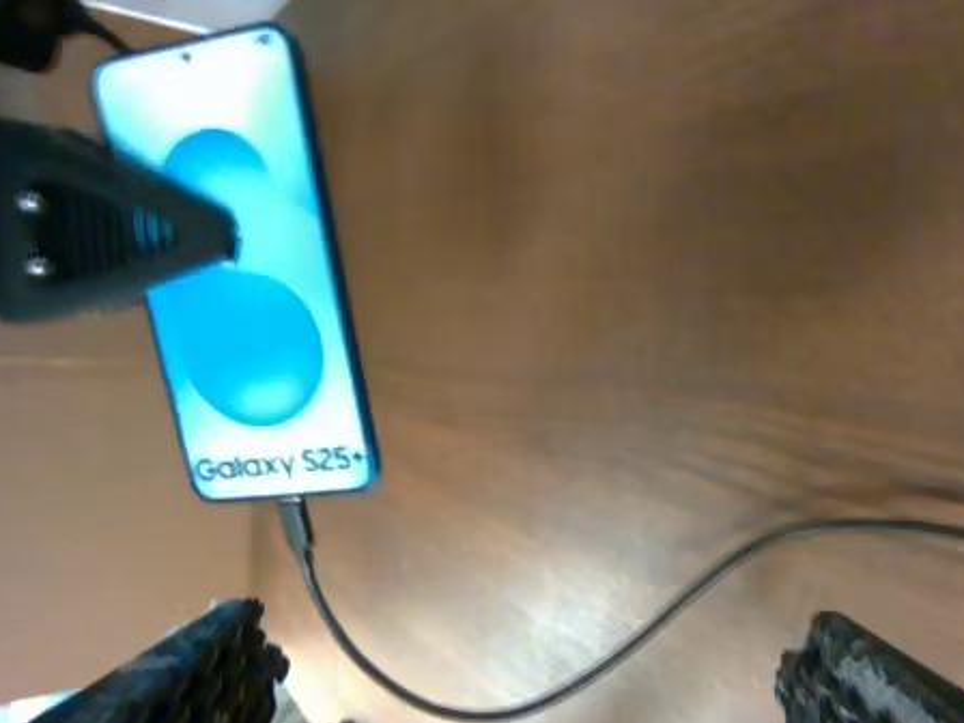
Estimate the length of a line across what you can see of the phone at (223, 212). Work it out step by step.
True span ≈ 15.7 cm
Edge pixels: (191, 42), (278, 497)
Apparent span = sqrt((278 - 191)^2 + (497 - 42)^2) = 463 px
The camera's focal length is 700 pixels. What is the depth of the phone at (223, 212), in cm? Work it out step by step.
Depth = focal length * true span / apparent span = 700 * 15.7 / 463 = 23.7 cm
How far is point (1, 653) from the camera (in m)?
0.784
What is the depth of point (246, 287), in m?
0.240
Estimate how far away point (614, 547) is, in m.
0.361
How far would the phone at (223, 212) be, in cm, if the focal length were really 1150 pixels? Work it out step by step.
Depth = focal length * true span / apparent span = 1150 * 15.7 / 463 = 39.0 cm
